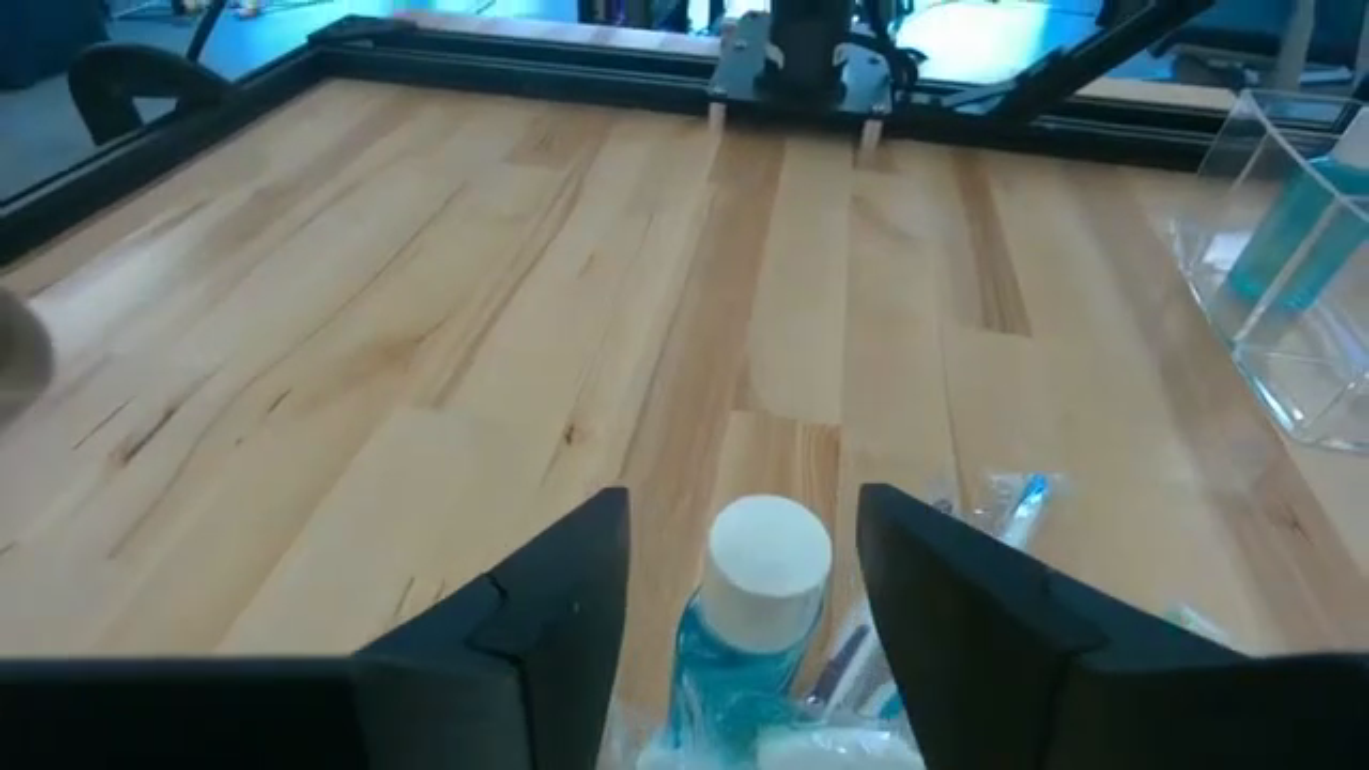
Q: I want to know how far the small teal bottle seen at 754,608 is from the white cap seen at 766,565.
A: 0.8 centimeters
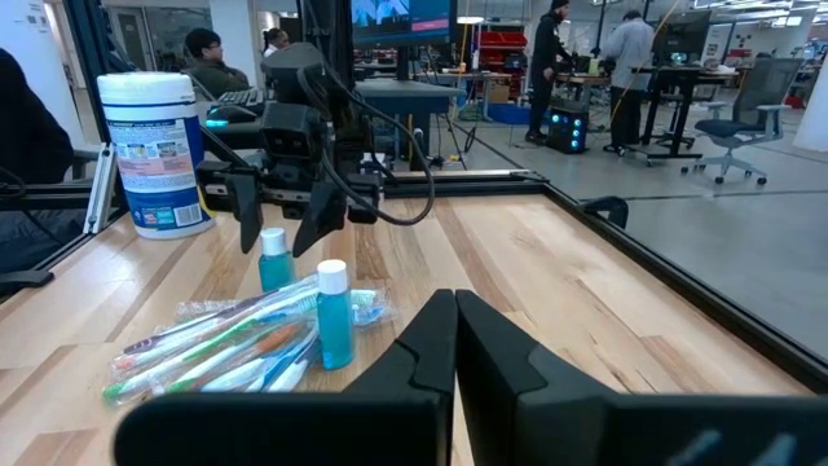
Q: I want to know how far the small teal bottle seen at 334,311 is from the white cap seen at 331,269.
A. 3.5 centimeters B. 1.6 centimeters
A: A
